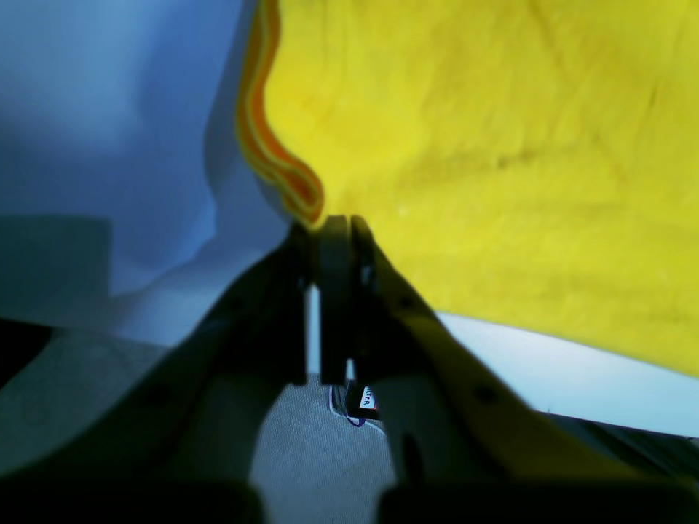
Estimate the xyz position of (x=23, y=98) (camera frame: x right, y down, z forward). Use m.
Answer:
(-0.093, -0.047, 0.106)

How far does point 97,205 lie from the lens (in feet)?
0.40

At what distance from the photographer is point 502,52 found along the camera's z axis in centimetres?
13.3

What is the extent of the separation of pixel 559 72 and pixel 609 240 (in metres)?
0.07

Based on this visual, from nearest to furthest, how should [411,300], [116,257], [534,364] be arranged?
[411,300] < [116,257] < [534,364]

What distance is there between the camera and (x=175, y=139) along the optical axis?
11.9 centimetres

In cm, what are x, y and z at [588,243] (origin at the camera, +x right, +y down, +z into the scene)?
(9.3, -0.7, 16.0)

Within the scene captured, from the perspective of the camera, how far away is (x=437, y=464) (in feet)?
0.22

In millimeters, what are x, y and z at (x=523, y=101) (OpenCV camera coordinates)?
(59, -55, 139)

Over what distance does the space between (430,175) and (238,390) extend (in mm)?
94

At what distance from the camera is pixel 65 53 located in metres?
0.11

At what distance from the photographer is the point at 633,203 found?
160 mm

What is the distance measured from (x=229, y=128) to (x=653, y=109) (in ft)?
0.49

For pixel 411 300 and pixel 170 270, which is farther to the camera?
pixel 170 270

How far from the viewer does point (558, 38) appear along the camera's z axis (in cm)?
13.4

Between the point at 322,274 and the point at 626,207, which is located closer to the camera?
the point at 322,274

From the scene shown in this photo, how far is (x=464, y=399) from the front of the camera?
0.207 feet

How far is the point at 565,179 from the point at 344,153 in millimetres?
85

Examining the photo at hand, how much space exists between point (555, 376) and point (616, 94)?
0.378 feet

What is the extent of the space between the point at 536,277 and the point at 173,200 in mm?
138

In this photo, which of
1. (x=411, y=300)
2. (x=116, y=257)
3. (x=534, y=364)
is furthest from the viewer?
(x=534, y=364)

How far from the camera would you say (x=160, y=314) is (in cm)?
13.5

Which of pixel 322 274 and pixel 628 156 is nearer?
pixel 322 274
